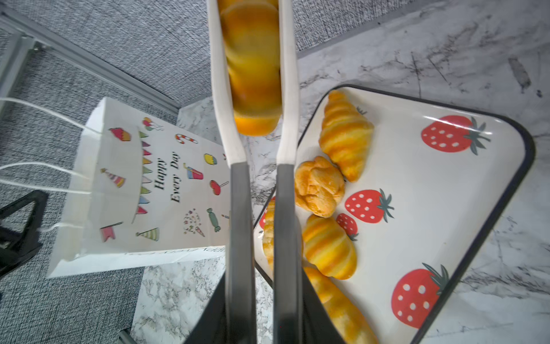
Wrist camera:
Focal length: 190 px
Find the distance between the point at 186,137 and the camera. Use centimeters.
37.5 cm
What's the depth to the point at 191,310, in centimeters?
45.2 cm
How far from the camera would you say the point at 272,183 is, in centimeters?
40.6 cm
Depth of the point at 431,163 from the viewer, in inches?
10.1 in
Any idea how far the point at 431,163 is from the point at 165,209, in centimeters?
37.2 cm
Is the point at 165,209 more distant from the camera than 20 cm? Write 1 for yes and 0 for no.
1
